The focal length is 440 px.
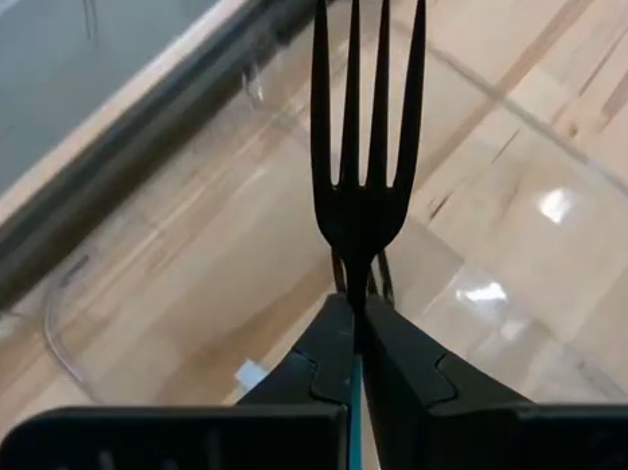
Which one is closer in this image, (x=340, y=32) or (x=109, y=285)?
(x=109, y=285)

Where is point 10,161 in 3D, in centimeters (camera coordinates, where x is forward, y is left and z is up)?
(19.7, 13.7, 3.3)

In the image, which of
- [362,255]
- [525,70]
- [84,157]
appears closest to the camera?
[362,255]

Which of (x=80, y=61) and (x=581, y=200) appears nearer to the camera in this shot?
(x=581, y=200)

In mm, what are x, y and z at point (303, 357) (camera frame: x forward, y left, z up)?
(71, 2, -20)

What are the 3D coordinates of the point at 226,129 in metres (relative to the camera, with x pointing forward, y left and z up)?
(0.199, 0.040, 0.048)

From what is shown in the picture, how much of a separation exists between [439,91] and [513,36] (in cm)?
4.7

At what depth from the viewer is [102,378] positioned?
176 mm

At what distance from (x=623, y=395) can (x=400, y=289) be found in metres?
0.096

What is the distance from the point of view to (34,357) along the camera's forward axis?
7.01 inches

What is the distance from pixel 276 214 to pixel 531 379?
0.124 metres

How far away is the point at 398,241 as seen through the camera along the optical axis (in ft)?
0.607

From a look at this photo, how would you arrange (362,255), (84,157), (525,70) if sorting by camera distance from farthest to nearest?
(525,70)
(84,157)
(362,255)

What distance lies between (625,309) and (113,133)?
225mm

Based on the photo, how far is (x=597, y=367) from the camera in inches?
6.70

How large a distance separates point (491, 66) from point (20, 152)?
221mm

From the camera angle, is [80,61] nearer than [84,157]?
No

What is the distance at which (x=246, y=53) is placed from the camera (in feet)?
0.666

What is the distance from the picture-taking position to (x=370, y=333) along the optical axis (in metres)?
0.086

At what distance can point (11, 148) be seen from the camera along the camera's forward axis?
0.655 feet

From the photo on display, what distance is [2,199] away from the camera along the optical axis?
0.181 m

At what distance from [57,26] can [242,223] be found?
0.141 m

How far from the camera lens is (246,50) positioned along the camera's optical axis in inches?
7.97
